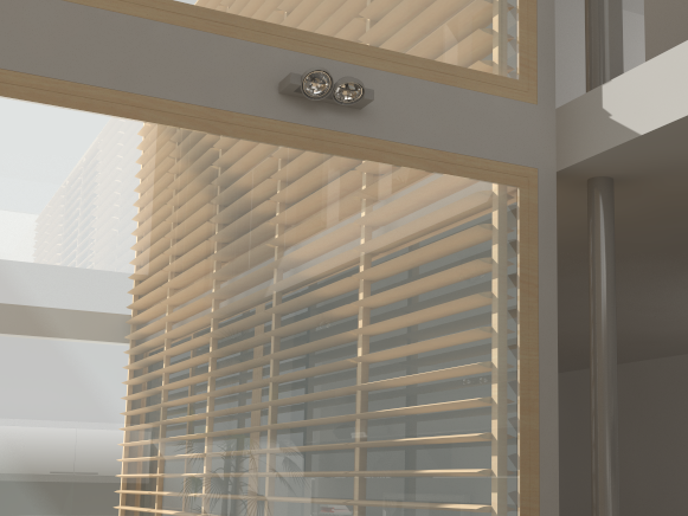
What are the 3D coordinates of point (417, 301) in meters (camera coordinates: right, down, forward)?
(0.30, 0.18, 4.30)

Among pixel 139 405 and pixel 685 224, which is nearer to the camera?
pixel 139 405

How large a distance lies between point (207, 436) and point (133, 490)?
33 cm

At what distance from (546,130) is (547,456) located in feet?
4.79

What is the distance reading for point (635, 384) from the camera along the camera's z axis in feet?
37.3

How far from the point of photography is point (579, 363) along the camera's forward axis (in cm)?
1173

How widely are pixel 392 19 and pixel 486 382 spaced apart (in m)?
1.59

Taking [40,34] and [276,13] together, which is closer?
[40,34]

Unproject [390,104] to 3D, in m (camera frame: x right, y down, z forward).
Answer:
(0.20, -0.64, 4.42)

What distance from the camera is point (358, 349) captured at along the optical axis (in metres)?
4.15

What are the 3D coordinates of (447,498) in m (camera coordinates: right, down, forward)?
(0.42, 0.97, 4.19)

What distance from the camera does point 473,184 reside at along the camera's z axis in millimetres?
4525

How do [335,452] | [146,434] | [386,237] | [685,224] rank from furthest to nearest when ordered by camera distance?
1. [685,224]
2. [386,237]
3. [335,452]
4. [146,434]

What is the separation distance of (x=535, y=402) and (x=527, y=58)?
1.56 m

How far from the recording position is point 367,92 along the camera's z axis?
13.9 feet

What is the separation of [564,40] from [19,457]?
253 inches

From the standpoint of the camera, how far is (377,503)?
4062 millimetres

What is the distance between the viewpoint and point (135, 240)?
3.86 meters

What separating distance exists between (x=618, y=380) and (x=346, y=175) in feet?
26.8

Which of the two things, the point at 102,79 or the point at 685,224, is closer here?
the point at 102,79

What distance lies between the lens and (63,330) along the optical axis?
3.70 meters

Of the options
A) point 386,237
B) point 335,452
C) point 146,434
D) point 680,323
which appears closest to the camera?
point 146,434

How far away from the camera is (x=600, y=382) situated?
4567 millimetres
